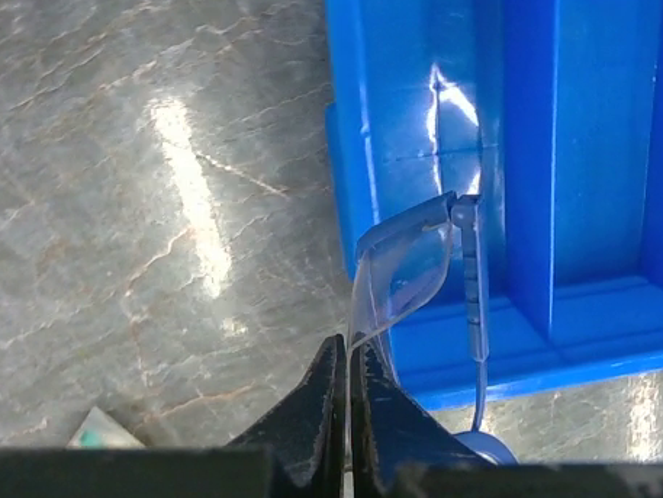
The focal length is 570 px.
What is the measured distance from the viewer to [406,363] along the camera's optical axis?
0.895 feet

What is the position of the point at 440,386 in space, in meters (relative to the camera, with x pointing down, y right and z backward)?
(0.063, 0.049, -0.254)

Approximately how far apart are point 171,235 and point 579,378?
21.5 cm

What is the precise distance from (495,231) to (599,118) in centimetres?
8.0

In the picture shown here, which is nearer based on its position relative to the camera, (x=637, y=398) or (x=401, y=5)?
(x=401, y=5)

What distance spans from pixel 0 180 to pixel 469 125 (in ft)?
0.773

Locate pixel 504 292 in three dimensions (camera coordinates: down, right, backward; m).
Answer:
(0.025, 0.100, -0.324)

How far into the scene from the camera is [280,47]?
10.89 inches

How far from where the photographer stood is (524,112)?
10.53 inches

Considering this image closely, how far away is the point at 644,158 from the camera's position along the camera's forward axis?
12.08 inches

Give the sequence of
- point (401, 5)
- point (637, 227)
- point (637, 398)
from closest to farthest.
1. point (401, 5)
2. point (637, 227)
3. point (637, 398)

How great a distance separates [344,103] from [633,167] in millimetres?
192

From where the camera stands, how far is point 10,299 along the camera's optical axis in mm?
309

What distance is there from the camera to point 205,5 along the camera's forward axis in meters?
0.268

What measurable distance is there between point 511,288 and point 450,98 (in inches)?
4.35

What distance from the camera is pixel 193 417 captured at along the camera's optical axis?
34.4 centimetres

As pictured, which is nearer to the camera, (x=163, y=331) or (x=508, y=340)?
(x=508, y=340)

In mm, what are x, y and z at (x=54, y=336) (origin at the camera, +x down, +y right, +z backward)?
(48, -153, -318)

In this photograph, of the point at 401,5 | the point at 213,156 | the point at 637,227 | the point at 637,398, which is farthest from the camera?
the point at 637,398

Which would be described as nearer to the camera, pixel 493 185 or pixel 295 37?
pixel 295 37

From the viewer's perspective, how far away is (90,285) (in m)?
0.310

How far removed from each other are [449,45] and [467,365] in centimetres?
15.4

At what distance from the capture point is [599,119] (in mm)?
297
